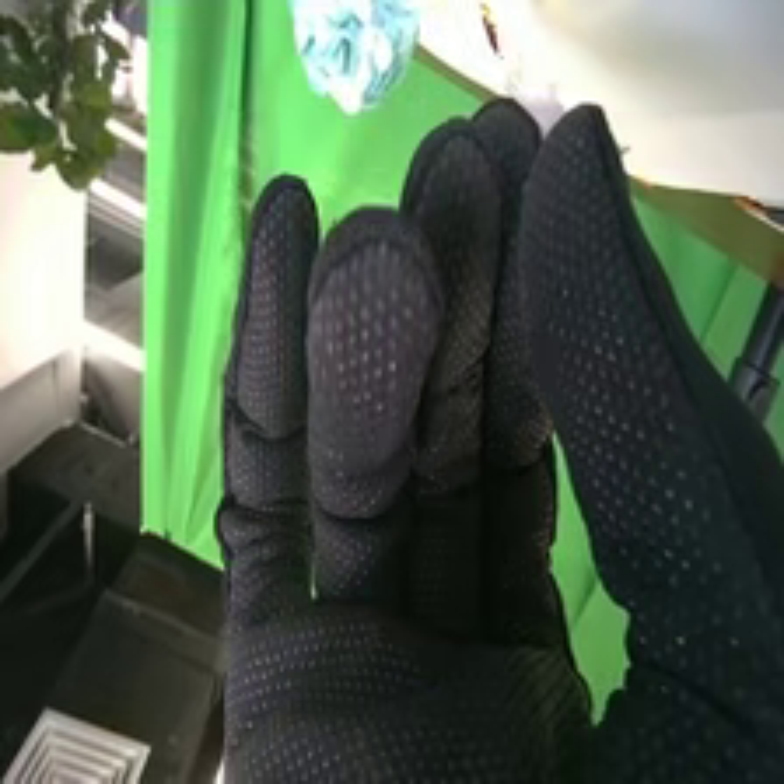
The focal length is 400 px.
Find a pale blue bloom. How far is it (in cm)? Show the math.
Position in the image: (355, 43)
Edge pixels: (302, 57), (407, 57)
Size in pixels = 407 − 302 = 105 px
Real size ≈ 3.7 cm
Distance from the camera = focal length × real size / size in pixels = 400 × 3.7 / 105 = 14.1 cm
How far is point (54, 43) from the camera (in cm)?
227.5
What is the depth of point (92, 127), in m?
2.38
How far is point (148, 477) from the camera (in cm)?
128.5
